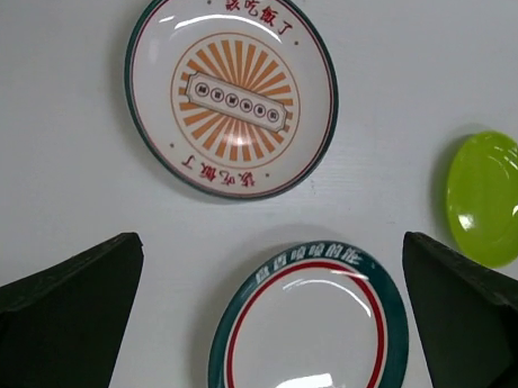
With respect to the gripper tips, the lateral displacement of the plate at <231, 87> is 0.04 meters to the left.
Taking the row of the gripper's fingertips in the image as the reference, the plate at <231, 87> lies above it.
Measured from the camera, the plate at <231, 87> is 0.36 meters away.
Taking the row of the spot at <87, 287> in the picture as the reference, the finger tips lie above it.
